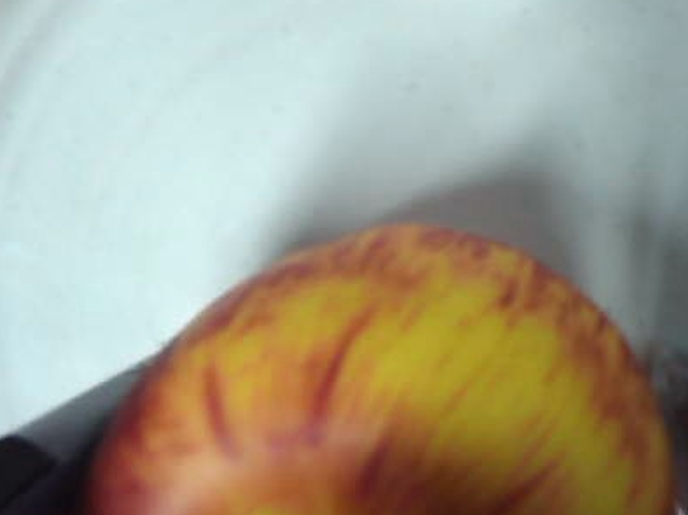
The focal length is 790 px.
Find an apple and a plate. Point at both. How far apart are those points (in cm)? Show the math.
Apple: pixel (405, 398), depth: about 7.6 cm
Plate: pixel (646, 39), depth: about 12.6 cm
Gap in the image plane: about 5.9 cm
Depth gap = 12.6 - 7.6 = 5.0 cm
Distance = sqrt(gap in the image plane^2 + depth gap^2) = sqrt(5.9^2 + 5.0^2) = 7.7 cm
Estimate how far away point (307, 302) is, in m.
0.08
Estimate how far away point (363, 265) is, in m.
0.09
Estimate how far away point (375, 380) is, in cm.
7.7
